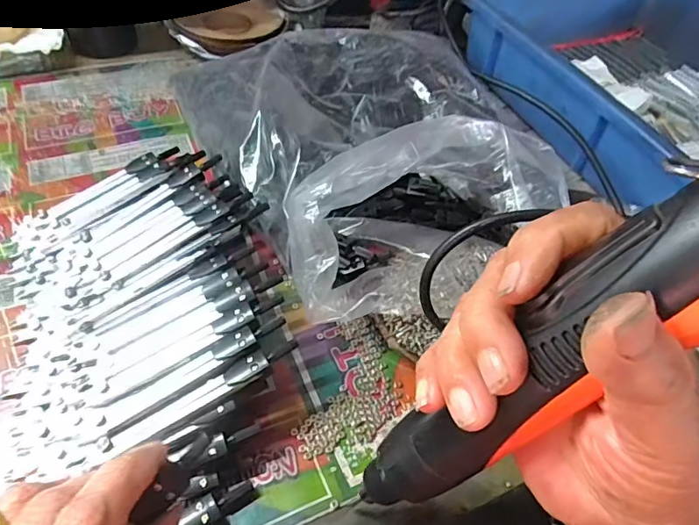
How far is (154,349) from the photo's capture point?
0.871 feet

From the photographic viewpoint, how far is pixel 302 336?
0.315 m

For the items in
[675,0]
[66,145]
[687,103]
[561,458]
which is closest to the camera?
[561,458]

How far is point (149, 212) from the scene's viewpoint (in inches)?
12.90

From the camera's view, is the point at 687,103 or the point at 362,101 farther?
the point at 687,103

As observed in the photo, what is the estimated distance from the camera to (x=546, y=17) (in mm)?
544

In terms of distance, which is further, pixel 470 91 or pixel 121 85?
pixel 121 85

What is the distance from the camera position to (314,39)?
0.443 m

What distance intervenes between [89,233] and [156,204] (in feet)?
0.152

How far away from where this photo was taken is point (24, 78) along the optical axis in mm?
459

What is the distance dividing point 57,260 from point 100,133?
15.6 cm

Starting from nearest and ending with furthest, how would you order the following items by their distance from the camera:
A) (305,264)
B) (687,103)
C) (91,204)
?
1. (305,264)
2. (91,204)
3. (687,103)

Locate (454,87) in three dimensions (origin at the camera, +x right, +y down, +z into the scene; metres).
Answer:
(0.092, -0.153, 0.428)

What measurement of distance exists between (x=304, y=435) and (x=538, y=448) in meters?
0.135

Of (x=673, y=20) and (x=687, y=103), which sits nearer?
(x=687, y=103)

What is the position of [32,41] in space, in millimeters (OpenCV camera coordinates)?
(-297, -206, 457)

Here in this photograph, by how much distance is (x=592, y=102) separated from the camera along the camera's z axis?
0.399m

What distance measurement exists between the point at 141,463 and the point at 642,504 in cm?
16.2

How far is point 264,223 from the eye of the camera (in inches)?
13.28

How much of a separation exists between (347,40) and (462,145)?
17.0 centimetres

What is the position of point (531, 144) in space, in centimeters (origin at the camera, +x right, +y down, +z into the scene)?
(13.4, -8.6, 35.8)

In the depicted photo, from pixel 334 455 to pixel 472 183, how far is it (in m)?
0.228

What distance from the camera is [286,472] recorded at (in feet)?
0.847
